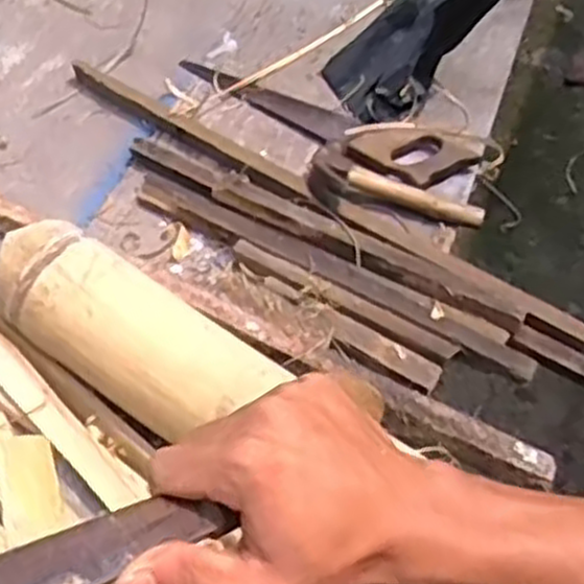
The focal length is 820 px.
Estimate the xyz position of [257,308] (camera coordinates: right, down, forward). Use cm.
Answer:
(-3.7, 1.7, 87.6)

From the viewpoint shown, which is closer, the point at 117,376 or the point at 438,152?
the point at 117,376

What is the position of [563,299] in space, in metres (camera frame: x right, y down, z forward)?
(0.606, 0.015, 1.854)

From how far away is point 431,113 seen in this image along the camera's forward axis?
3.514ft

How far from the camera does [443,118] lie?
42.15 inches

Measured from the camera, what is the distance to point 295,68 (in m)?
1.13

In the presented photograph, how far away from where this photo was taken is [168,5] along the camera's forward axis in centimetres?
116.8

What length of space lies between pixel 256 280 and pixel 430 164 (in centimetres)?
25.9

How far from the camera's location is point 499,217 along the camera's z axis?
186.5 centimetres

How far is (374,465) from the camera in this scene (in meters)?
0.36

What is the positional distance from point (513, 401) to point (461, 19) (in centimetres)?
87.6

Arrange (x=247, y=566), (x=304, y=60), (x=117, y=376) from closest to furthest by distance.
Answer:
(x=247, y=566) < (x=117, y=376) < (x=304, y=60)

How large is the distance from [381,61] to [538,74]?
118.4 centimetres

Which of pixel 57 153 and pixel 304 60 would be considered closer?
pixel 57 153

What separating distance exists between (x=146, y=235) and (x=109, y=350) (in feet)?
0.76

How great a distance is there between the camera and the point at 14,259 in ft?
2.59

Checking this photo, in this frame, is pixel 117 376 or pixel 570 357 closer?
pixel 117 376

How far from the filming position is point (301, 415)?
0.36m

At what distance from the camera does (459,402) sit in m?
1.66

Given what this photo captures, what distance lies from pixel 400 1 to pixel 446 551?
32.72 inches

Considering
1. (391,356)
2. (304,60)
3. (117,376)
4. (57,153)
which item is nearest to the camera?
(117,376)

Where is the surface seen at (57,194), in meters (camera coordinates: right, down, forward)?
(-0.284, -0.118, 0.988)

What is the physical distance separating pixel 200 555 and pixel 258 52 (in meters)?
0.91
